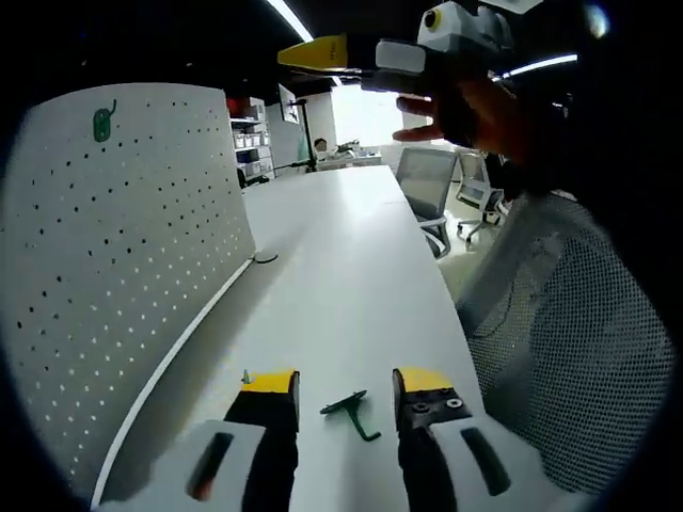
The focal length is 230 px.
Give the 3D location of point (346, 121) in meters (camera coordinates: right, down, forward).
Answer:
(0.052, -3.604, 4.859)

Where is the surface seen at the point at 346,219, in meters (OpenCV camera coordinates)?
(0.006, -0.123, 0.606)

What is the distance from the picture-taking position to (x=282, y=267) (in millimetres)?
416

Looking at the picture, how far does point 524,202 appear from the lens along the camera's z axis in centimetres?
17.7

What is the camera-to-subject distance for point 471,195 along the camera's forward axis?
1849 mm

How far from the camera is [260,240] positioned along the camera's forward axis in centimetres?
55.4

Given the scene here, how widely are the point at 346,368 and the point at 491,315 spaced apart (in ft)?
0.584

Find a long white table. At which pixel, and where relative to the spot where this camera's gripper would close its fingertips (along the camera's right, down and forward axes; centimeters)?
(351, 276), offset (1.4, -3.1, 23.6)

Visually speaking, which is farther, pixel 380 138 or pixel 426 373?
pixel 380 138

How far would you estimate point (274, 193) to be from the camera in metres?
1.171

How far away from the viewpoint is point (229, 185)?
1.213ft

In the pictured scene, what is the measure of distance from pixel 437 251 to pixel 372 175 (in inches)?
23.11

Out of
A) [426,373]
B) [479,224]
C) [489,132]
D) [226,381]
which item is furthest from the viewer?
[479,224]

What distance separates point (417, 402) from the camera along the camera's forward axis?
7.2cm

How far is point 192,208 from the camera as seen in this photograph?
28.2cm

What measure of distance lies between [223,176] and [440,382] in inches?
16.92

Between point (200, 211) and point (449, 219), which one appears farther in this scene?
point (449, 219)

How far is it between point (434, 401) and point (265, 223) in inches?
27.55
